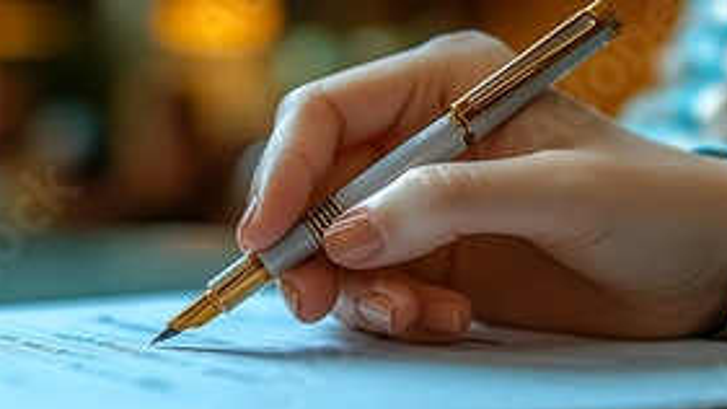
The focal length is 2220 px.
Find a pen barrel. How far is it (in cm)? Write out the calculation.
Location: (360, 190)
Edge pixels: (265, 265), (454, 125)
Size in pixels = sqrt((454 - 265)^2 + (265 - 125)^2) = 235 px
Actual size ≈ 6.0 cm
Depth = focal length * actual size / size in pixels = 2220 * 6.0 / 235 = 56.7 cm
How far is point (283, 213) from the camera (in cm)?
56.8
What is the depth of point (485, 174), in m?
0.553
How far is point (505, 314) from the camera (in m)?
0.635
